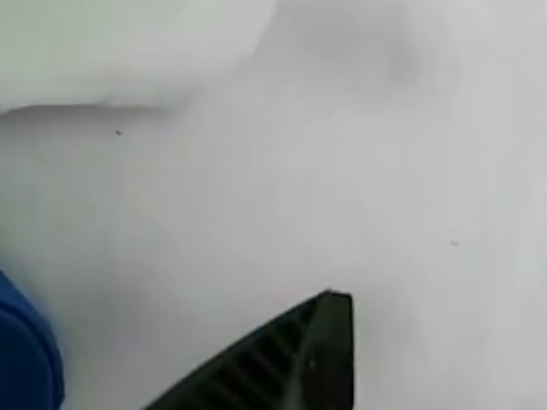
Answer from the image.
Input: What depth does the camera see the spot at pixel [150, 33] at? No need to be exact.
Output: 160 mm.
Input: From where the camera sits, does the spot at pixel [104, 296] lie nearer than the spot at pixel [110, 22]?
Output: No.
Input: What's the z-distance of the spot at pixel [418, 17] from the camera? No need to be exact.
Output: 167 mm.
